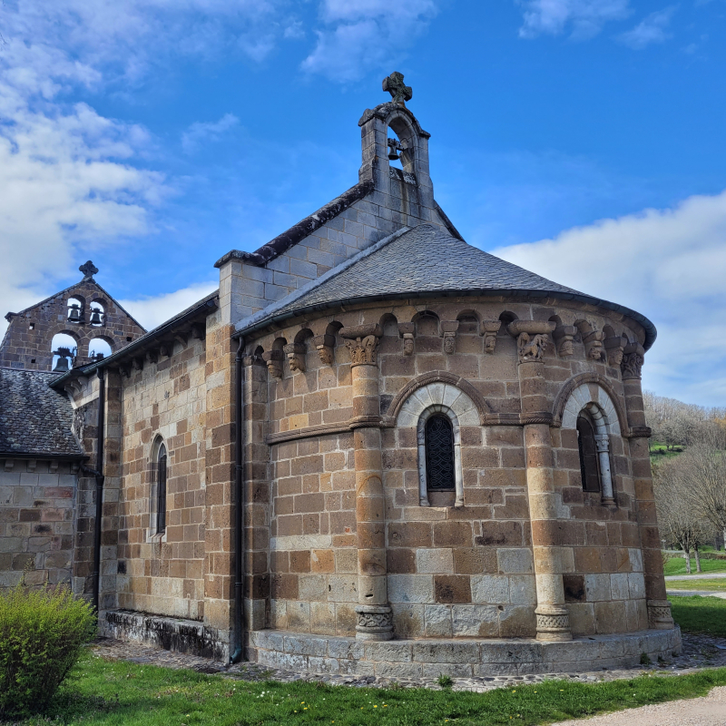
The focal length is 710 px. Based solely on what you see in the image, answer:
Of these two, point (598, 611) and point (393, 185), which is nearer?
point (598, 611)

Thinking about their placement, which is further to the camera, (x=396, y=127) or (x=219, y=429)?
(x=396, y=127)

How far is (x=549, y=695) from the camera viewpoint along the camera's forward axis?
7973mm

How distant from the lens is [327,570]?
10.5 meters

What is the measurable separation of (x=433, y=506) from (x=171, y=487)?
6.34 metres

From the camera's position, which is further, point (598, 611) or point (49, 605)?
point (598, 611)

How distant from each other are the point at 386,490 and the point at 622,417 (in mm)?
4177

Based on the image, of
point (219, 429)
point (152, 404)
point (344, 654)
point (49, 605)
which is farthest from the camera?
point (152, 404)

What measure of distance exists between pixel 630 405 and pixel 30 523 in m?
12.6

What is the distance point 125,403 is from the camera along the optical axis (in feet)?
54.6

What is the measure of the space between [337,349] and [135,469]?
7.03 meters

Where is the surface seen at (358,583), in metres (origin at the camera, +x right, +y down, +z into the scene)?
(-0.07, 3.11, 10.06)

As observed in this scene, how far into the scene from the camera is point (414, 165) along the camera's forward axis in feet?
51.7

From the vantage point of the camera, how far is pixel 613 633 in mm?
10078

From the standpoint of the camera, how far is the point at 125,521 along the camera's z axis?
15.9 m

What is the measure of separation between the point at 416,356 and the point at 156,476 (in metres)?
7.26

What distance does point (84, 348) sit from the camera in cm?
2520

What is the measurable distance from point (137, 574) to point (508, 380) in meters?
9.18

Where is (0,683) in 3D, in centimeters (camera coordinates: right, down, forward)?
(-391, 346, 770)

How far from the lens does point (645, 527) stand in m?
11.4

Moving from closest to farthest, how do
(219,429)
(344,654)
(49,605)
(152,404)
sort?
(49,605) < (344,654) < (219,429) < (152,404)

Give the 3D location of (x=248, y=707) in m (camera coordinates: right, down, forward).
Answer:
(-1.29, 3.88, 8.04)

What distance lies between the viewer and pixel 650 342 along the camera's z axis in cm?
1287
